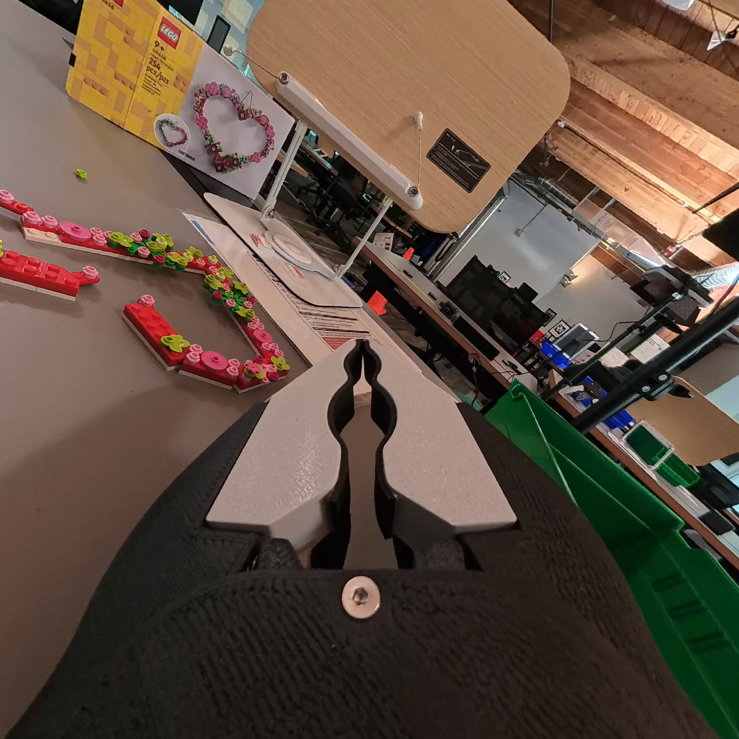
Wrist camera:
the yellow box at pixel (130,61) depth estimate: 383 millimeters
depth of the red heart sections at pixel (210,356): 205 millimeters
estimated depth of the loose green stud at pixel (81,173): 278 millimeters
sensor-to-desk at pixel (59,424) distance: 137 millimeters
the point at (712,195) camera distance: 4001 millimeters
straight-line distance the loose green stud at pixel (81,173) to the desk at pixel (59,424): 266 millimeters
depth at the point at (232,219): 422 millimeters
